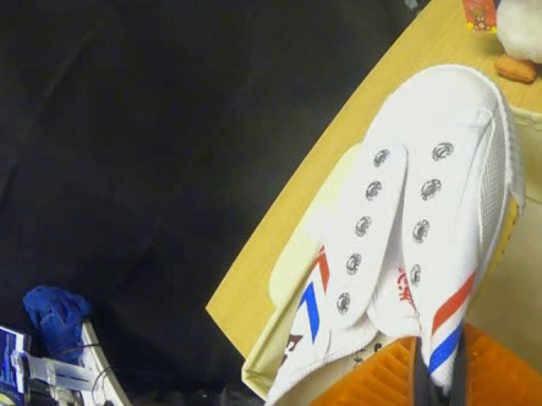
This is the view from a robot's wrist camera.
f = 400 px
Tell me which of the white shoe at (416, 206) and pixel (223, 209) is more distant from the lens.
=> pixel (223, 209)
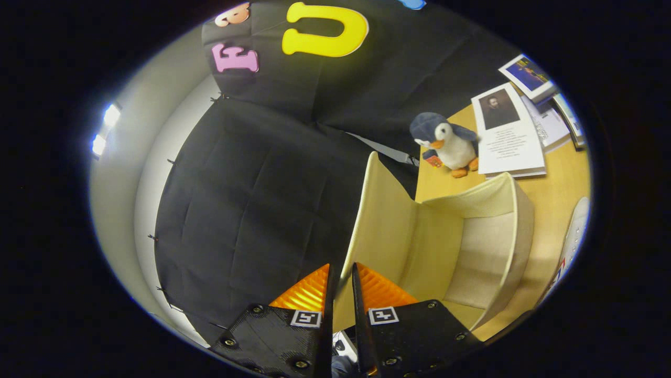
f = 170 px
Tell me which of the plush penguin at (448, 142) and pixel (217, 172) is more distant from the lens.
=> pixel (217, 172)
